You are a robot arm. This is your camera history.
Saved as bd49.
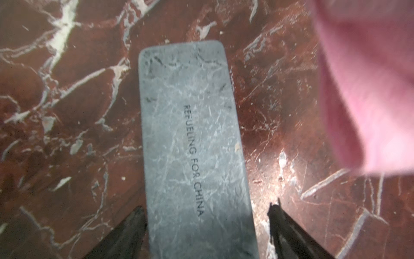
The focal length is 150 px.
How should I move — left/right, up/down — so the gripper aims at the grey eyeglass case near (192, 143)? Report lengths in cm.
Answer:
It needs 0.9 centimeters to the left and 3.7 centimeters up.
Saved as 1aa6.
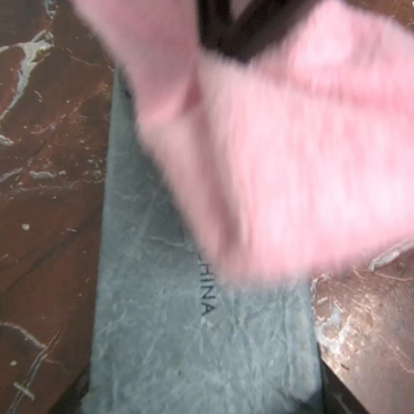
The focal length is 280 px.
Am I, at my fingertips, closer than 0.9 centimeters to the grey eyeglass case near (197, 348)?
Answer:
no
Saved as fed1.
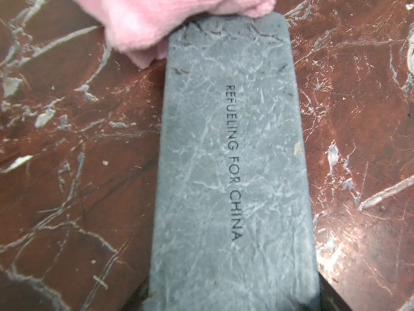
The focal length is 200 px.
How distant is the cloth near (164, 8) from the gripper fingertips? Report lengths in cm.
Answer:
Estimated at 12.6 centimeters.
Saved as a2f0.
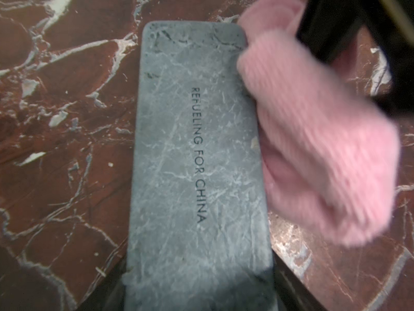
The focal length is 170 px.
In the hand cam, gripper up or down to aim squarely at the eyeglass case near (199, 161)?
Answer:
Should be up.
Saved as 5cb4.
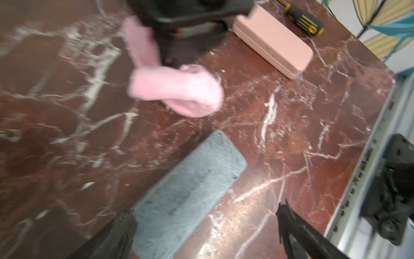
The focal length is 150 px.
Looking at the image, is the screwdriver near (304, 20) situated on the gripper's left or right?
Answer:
Right!
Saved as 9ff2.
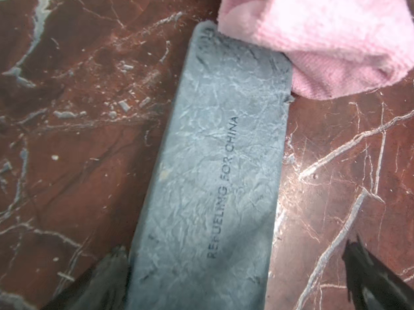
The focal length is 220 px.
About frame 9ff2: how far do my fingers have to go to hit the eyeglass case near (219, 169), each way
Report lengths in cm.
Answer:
Move 0.9 centimeters to the left, 2.0 centimeters up and 2.8 centimeters forward.
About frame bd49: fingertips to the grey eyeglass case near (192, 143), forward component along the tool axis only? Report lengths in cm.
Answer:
1.8 centimeters more.
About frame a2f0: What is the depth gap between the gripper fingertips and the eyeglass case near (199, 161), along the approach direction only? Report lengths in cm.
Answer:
The eyeglass case near (199, 161): 1.4 centimeters.
